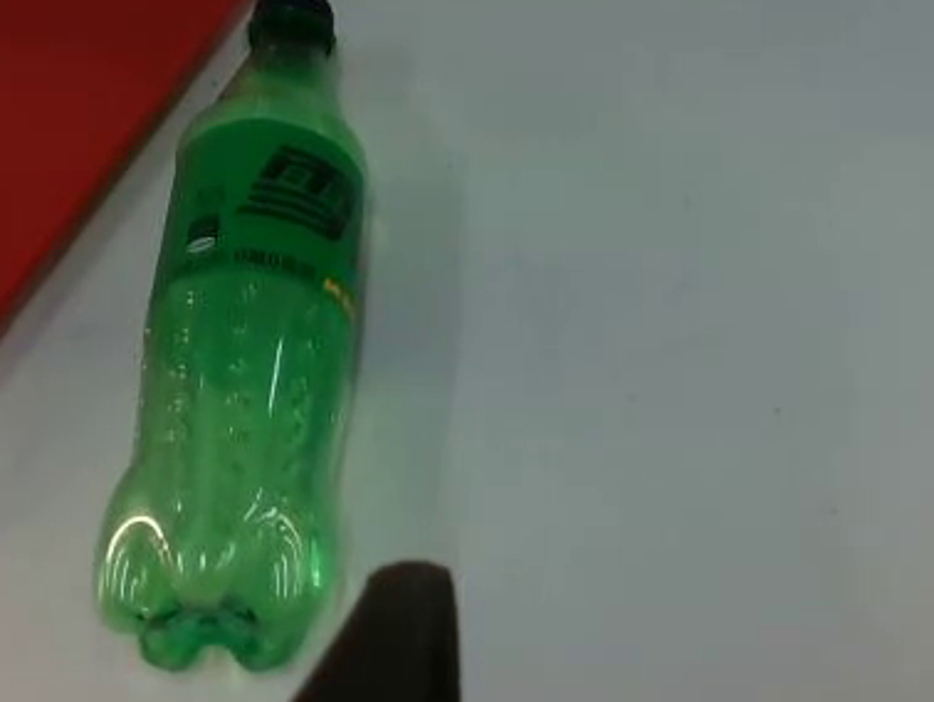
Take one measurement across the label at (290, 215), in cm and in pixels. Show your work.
True size ≈ 5.7 cm
Endpoints: (172, 204), (359, 223)
Size in pixels = √((359 − 172)² + (223 − 204)²) = 188 px
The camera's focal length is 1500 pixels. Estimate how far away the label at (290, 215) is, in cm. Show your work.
Distance = focal length × true size / size in pixels = 1500 × 5.7 / 188 = 45.5 cm
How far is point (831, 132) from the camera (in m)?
0.536
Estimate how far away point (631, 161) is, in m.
0.531
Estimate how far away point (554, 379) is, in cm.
47.2
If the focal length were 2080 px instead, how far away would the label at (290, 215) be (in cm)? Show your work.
Distance = focal length × true size / size in pixels = 2080 × 5.7 / 188 = 63.1 cm
